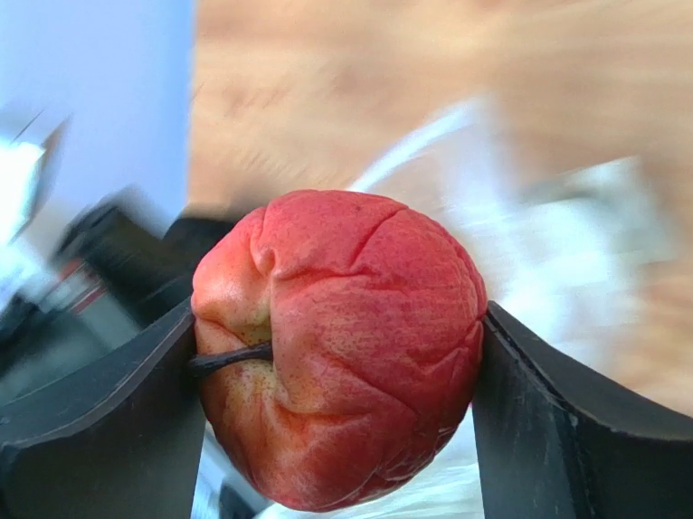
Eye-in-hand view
Width-wise, the red fruit comes in at 5.4 cm.
The depth of the red fruit is 10.6 cm.
